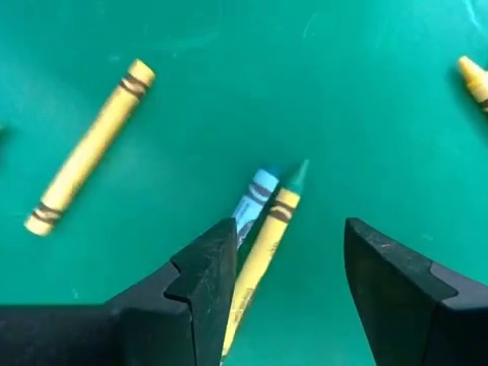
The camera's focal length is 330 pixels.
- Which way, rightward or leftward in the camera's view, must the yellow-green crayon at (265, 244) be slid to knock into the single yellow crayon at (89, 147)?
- leftward
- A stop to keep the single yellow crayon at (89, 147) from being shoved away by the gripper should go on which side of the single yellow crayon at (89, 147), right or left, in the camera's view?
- left
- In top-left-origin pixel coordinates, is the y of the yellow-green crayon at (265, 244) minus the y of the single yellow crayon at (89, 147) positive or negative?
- positive
